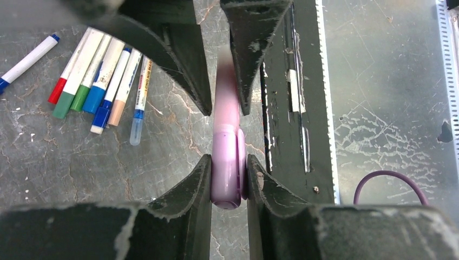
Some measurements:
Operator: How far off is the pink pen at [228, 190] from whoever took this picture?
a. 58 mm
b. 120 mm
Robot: b
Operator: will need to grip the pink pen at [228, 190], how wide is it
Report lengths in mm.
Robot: 17 mm.
